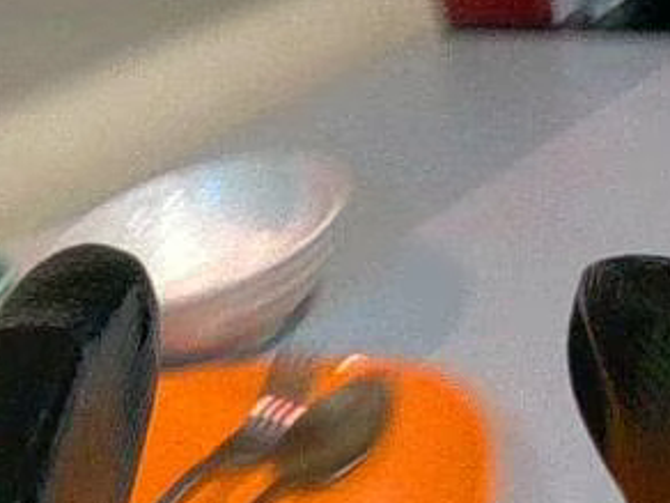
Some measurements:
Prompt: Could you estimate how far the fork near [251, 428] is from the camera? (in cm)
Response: 38.0 cm

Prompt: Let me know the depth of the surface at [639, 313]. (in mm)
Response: 88 mm

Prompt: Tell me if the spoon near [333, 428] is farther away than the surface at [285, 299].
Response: no

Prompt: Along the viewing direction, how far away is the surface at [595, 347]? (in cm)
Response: 9.8 cm

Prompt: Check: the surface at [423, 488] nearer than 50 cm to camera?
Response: yes

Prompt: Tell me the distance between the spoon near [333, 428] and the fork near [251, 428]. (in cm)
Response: 3.7 cm

